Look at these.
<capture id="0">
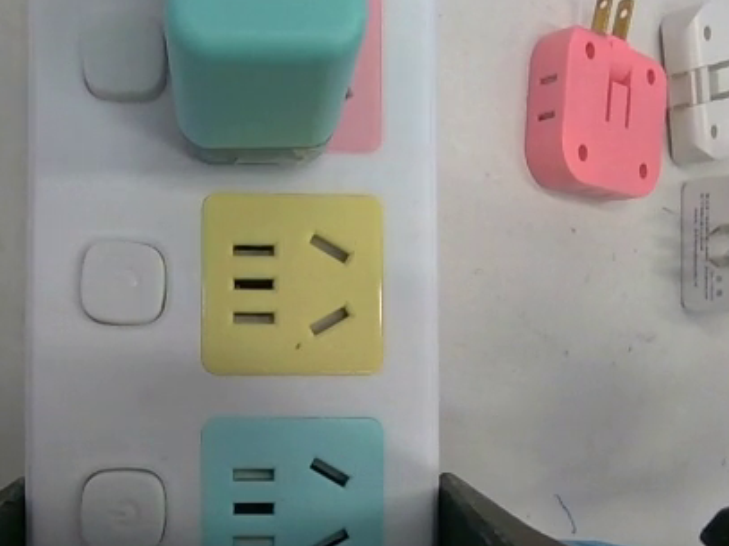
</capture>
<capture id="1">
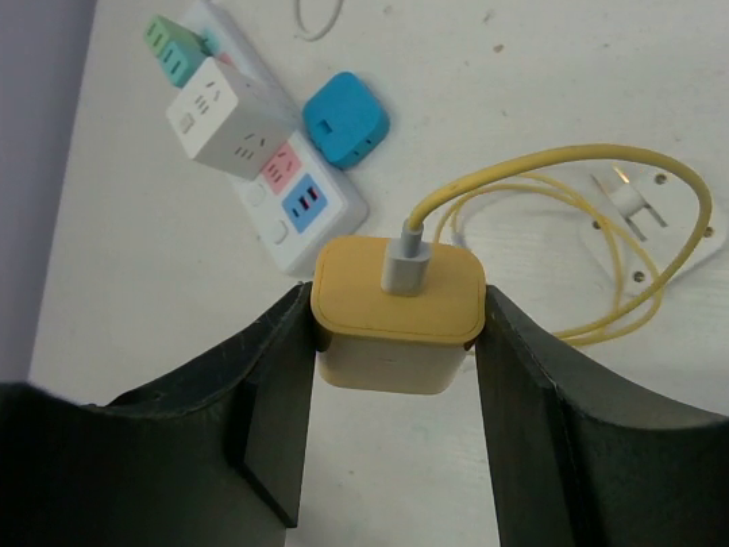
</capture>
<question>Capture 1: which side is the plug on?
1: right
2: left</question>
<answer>2</answer>
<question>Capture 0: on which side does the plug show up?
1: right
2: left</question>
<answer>1</answer>
